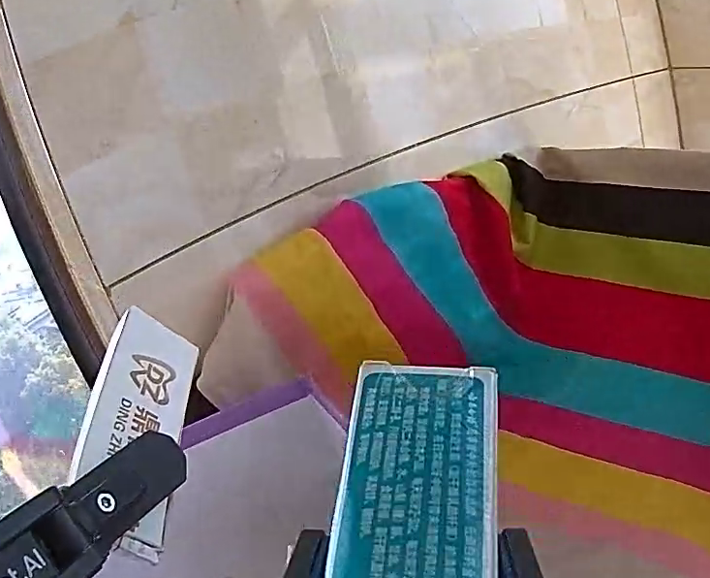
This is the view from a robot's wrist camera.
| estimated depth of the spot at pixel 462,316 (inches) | 17.6 |
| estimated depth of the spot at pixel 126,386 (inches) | 6.7 |
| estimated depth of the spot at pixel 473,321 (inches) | 17.9 |
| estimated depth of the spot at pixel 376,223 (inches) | 16.3 |
